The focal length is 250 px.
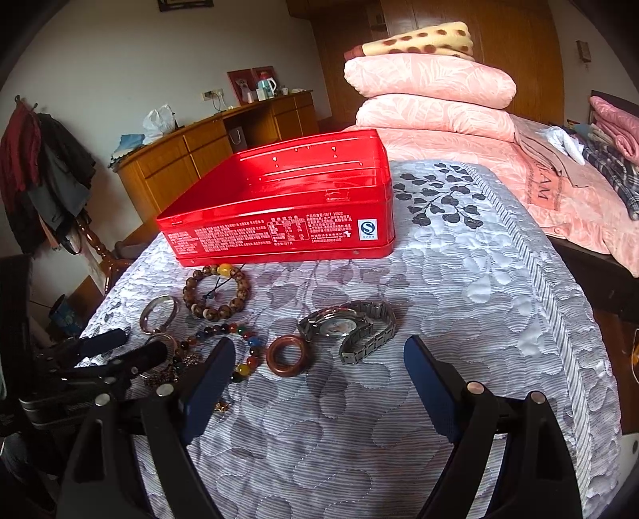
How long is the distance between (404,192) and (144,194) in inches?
63.29

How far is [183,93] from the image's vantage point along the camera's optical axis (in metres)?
1.487

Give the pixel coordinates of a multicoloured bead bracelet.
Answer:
(236, 343)

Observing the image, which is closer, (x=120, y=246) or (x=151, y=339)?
(x=151, y=339)

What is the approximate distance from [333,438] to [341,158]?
1.223 ft

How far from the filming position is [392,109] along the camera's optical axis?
735 millimetres

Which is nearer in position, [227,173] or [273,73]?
[227,173]

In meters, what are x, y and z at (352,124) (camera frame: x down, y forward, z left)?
(-2.300, 3.305, -0.516)

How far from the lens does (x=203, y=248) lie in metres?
0.235

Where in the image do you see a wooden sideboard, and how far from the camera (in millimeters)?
(216, 152), 1545 millimeters

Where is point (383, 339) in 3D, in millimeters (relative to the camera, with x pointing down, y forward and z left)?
(42, 145, -40)

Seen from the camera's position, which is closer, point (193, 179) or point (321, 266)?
point (321, 266)

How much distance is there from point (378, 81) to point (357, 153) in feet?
2.049

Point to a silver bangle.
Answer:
[159,313]

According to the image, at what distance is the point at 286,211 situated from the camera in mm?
192

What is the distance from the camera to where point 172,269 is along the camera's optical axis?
269mm

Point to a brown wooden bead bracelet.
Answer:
[218,292]

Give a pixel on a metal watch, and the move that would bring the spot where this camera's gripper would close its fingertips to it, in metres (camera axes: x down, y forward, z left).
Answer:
[352,327], offset (-0.001, 0.024, -0.020)

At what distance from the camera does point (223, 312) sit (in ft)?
0.615

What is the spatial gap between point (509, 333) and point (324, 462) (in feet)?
0.464

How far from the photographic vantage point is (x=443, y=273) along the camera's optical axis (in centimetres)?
18.1

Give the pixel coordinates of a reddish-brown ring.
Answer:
[288, 355]

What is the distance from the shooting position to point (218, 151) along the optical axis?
1.560 meters
